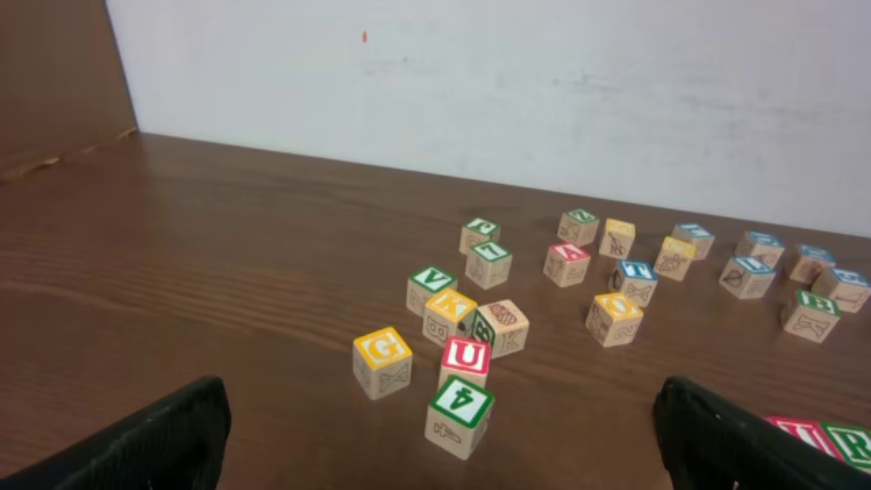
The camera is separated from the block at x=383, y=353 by 28.8 cm.
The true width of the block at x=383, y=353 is 4.1 cm.
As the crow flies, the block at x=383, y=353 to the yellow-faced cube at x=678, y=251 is 32.0 cm.
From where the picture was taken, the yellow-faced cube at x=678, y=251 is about 43.8 cm away.
